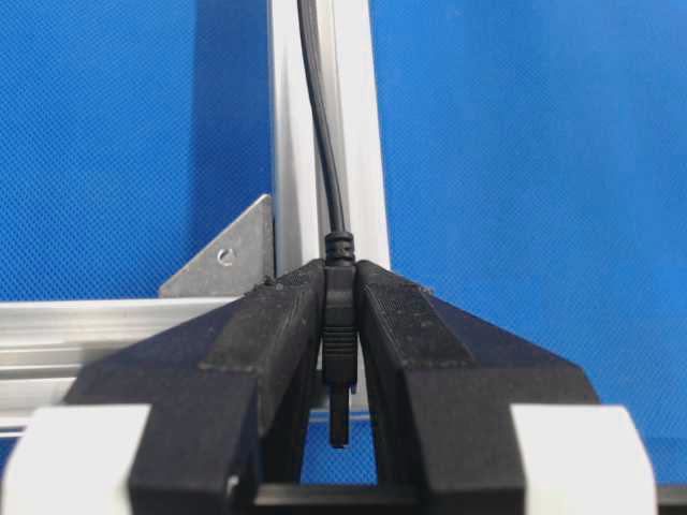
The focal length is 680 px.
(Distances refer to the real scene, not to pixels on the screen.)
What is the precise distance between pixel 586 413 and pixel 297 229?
4.27 inches

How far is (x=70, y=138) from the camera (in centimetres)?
20.4

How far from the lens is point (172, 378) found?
0.240 ft

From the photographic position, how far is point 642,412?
7.94 inches

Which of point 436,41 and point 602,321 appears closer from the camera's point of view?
point 602,321

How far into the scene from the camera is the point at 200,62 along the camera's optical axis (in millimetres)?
220

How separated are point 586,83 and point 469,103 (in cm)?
4.6

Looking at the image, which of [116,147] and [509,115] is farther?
[509,115]

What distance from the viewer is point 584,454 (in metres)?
0.06

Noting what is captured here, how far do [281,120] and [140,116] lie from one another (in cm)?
5.5

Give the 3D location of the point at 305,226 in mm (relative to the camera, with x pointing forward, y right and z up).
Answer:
(168, -6, 6)

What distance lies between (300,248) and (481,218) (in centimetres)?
7.5

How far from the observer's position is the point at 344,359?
0.470 feet

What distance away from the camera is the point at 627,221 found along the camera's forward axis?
0.734ft

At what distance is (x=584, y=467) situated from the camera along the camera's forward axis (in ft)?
0.20

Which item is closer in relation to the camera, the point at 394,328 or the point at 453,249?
the point at 394,328

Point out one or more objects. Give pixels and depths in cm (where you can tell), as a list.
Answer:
- silver aluminium frame bar (360, 128): 18.1 cm
- thin black flexible wire (326, 162)

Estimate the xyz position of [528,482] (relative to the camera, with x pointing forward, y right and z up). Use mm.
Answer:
(60, 18, -20)
